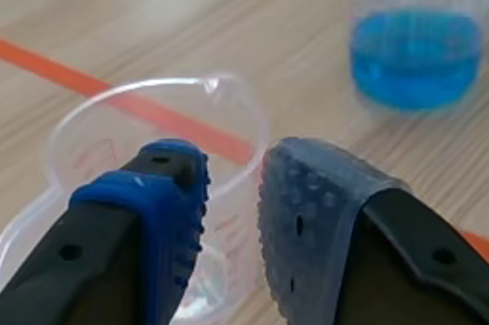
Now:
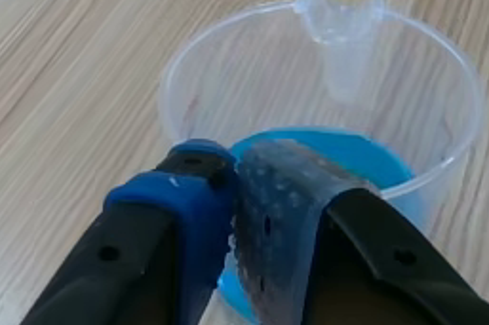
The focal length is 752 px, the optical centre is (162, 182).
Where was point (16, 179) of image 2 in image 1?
[249, 35]
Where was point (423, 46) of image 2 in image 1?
out of view
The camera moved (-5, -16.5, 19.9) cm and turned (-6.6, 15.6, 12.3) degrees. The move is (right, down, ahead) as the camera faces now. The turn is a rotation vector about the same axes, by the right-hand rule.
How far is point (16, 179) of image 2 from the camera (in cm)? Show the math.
Match in image 1: (249, 35)
Lens distortion: small
Without the rotation = (249, 35) rotated by (6.6, -15.6, -12.3) degrees = (-1, -53)
Shift in y = -53 - 179 = -232 px
Pixels from centre = -53 - 182 = -235 px
Depth = (focal length * move down - pixels from centre * move ahead) / shift = (752 * (-16.5) - (-235) * 19.9) / (-232) = (-12408 - (-4676.5)) / (-232) = -7731.5 / (-232) = 33.3 cm
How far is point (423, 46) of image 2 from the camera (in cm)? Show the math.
Match in image 1: out of view, so can't triangulate
Depth by eye ~ 23.4 cm
